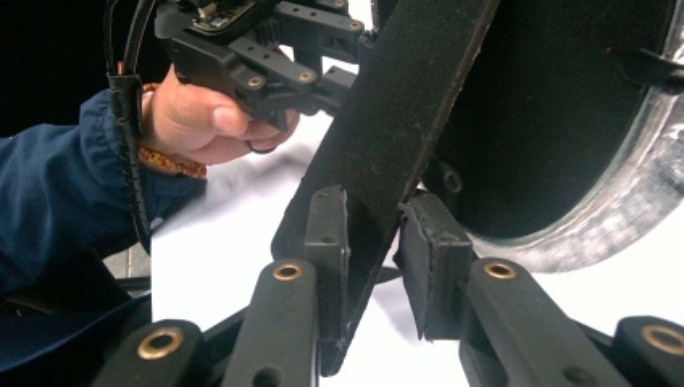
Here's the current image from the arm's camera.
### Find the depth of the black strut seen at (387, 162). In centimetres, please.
9.3

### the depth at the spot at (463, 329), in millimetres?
67

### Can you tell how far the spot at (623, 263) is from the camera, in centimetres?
13.9

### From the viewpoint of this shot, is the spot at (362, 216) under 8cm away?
no

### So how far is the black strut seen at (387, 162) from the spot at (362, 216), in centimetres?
1.6

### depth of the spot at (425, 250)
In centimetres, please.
7.2

